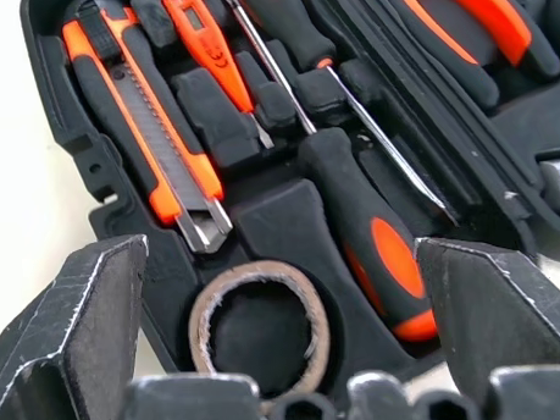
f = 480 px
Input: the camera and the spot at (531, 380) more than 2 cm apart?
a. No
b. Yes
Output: b. Yes
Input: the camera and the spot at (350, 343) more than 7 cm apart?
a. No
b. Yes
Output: b. Yes
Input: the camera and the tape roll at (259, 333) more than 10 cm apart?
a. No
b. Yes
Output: b. Yes
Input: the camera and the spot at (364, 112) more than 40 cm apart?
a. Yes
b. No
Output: b. No
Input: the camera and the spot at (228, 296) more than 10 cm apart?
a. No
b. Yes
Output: b. Yes
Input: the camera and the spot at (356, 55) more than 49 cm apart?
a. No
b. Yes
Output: a. No
